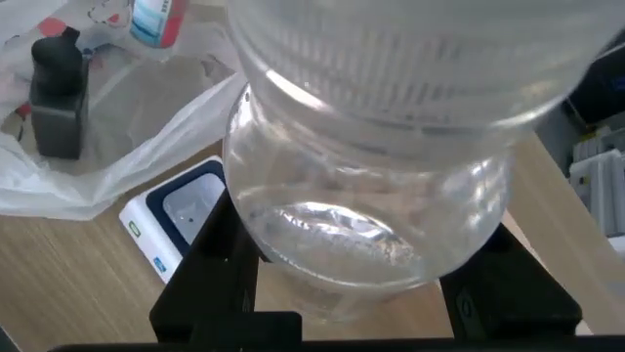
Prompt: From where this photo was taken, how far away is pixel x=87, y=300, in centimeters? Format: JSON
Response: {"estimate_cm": 29.9}

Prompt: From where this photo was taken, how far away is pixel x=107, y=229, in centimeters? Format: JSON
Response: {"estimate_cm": 32.6}

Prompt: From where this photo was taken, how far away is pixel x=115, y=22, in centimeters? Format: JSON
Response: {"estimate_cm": 39.6}

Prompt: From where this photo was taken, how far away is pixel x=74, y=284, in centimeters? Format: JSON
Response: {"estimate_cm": 29.7}

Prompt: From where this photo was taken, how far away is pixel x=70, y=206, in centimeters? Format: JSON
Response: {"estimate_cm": 30.6}

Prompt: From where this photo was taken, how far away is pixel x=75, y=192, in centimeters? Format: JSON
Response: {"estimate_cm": 28.9}

